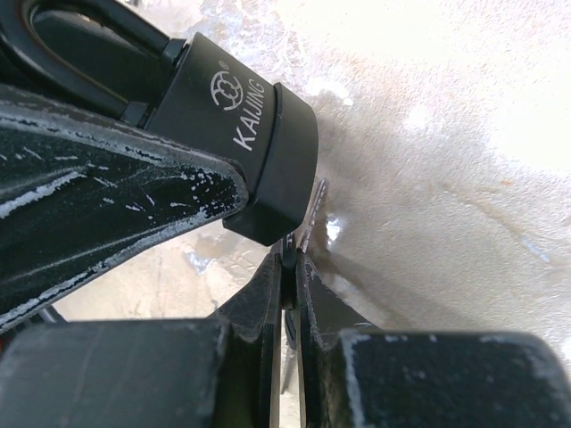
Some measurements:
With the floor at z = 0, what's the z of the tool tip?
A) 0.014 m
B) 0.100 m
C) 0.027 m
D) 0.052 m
C
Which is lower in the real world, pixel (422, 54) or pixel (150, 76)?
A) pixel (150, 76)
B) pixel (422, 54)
B
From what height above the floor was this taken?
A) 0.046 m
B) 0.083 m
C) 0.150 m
C
